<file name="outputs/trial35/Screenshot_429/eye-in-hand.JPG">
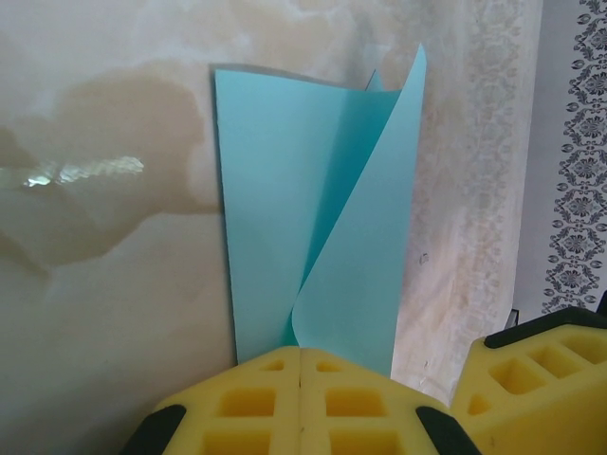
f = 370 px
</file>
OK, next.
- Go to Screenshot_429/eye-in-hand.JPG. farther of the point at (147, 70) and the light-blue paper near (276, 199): the light-blue paper near (276, 199)
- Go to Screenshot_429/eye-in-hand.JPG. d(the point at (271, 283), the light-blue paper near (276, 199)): 2.0cm
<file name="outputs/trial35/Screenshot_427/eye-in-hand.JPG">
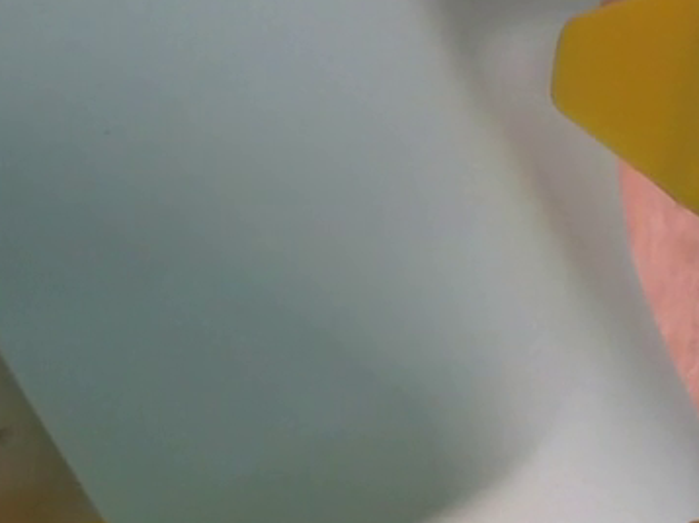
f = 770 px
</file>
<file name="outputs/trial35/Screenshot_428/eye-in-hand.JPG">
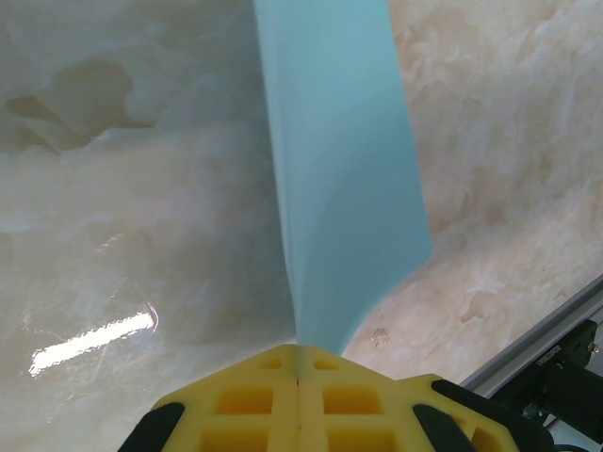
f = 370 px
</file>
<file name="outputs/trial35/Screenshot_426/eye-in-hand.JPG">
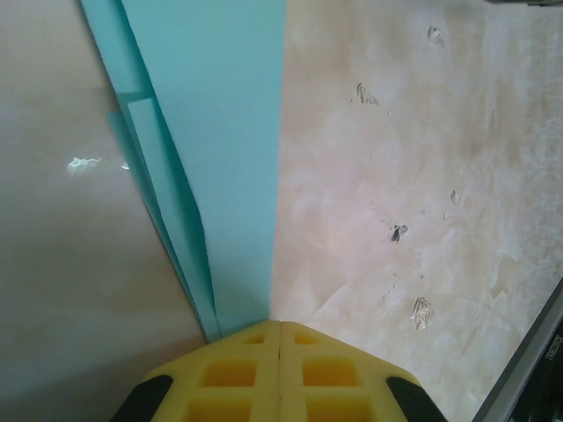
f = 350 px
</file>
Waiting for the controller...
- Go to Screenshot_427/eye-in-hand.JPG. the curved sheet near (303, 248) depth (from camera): 12.1cm
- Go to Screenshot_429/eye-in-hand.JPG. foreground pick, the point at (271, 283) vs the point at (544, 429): the point at (544, 429)
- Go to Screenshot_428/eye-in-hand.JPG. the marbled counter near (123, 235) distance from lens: 15.0cm
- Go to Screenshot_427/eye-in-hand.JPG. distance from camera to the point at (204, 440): 10.5cm
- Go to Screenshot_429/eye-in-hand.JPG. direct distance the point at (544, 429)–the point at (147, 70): 9.6cm
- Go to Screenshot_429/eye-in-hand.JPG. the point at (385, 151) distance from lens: 10.5cm
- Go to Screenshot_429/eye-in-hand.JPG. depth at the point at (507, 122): 35.6cm
